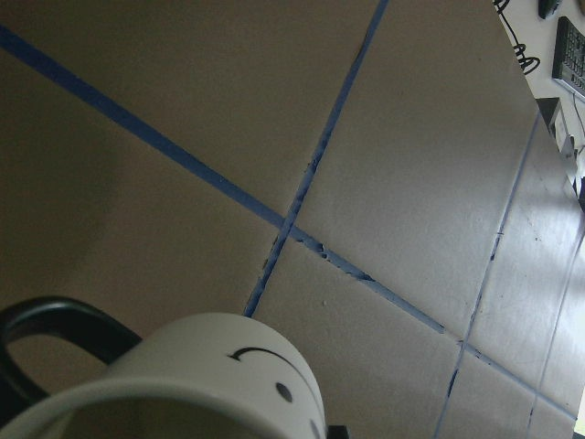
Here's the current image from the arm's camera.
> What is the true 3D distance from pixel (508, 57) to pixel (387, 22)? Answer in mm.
~274 millimetres.
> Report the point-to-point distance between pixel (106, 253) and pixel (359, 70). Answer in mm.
~264 millimetres.
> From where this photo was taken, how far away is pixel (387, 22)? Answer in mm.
~398 millimetres.
